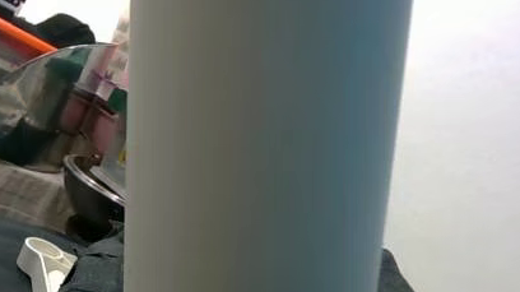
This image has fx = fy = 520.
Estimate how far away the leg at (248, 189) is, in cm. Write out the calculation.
True size: about 3.2 cm
Edge pixels: (127, 186), (388, 194)
Size in pixels = sqrt((388 - 127)^2 + (194 - 186)^2) = 261 px
Depth = focal length * true size / size in pixels = 520 * 3.2 / 261 = 6.4 cm
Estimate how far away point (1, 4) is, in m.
1.112
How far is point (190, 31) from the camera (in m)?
0.062
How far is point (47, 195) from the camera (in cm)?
118.9
